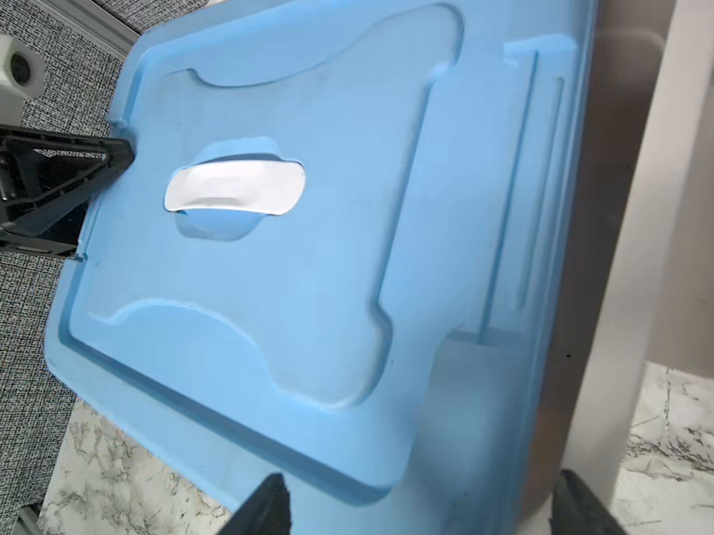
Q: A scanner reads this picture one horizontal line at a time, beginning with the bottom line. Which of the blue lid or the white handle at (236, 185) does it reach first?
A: The blue lid.
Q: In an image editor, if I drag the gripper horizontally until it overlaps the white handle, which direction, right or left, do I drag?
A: Left.
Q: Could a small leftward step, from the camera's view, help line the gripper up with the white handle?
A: Yes.
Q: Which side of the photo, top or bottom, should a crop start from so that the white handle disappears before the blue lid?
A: Top.
